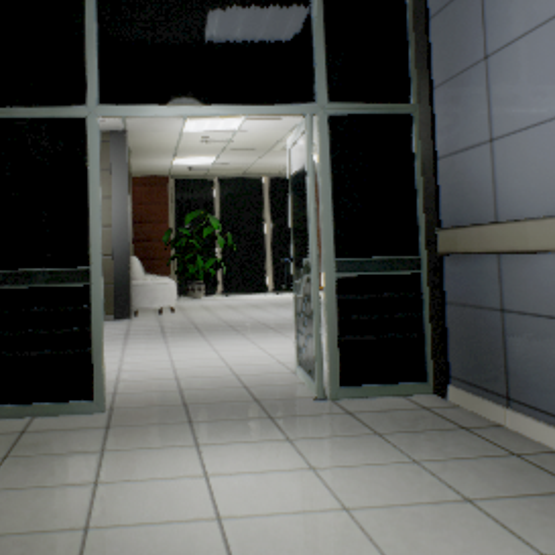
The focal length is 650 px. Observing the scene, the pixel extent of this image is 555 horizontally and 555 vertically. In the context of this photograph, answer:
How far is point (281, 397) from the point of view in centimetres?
473

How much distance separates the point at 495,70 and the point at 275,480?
2.54 meters

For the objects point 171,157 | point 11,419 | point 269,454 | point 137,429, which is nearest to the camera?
point 269,454

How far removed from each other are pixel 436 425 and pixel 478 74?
207 cm

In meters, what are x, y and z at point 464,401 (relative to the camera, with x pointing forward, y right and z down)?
(4.36, 1.15, 0.75)

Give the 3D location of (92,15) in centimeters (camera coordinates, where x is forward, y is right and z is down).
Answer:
(420, -128, -181)

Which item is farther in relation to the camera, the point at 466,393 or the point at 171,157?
the point at 171,157

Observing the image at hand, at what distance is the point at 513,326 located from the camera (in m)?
3.78

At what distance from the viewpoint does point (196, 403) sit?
457 cm

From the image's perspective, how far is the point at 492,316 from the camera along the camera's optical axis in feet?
13.1

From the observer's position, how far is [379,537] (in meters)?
2.43

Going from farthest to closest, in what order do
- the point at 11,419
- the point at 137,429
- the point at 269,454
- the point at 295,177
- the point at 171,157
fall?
the point at 171,157
the point at 295,177
the point at 11,419
the point at 137,429
the point at 269,454

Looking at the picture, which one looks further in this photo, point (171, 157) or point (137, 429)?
point (171, 157)

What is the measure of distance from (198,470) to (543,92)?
251 cm

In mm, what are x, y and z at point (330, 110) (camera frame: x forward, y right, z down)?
(4575, 355, -1199)

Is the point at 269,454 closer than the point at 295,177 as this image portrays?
Yes

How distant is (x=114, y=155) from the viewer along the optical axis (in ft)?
35.8

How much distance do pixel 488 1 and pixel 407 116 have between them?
1.10m

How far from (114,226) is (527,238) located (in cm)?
854

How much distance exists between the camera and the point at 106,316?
1098 centimetres

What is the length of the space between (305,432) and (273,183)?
1462 cm

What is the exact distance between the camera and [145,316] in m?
11.7

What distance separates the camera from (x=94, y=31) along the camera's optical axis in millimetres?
4213
